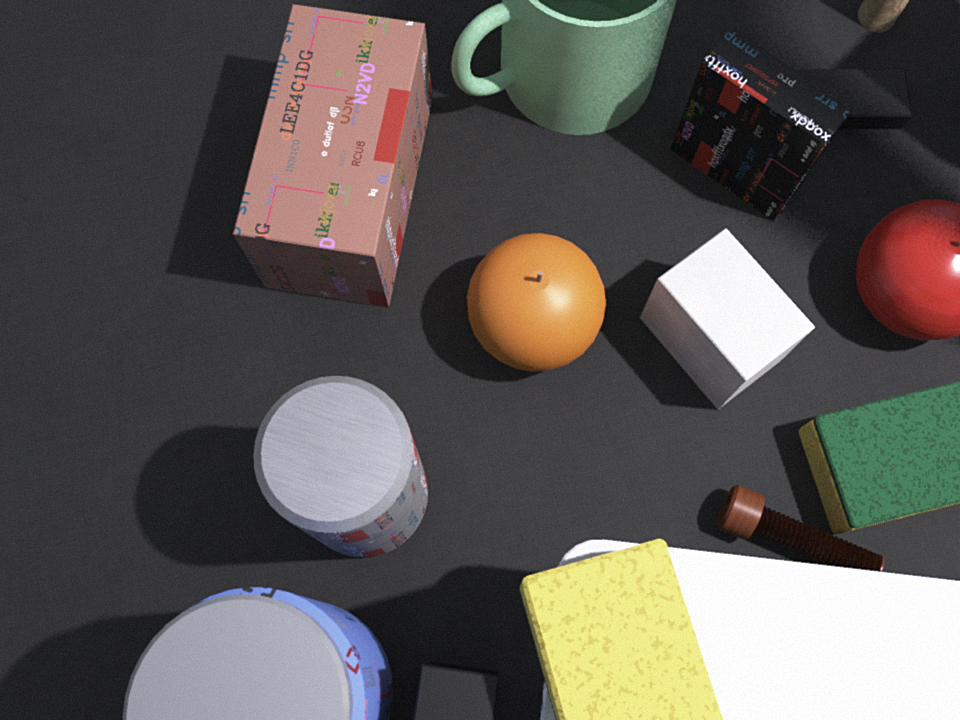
Between the bolt at [790, 532] and the can at [342, 466], the one lying at greater depth is the bolt.
In this image, the depth of pixel [272, 522] is roughly 52.5 cm.
The depth at the box at [756, 123] is 50.7 cm.
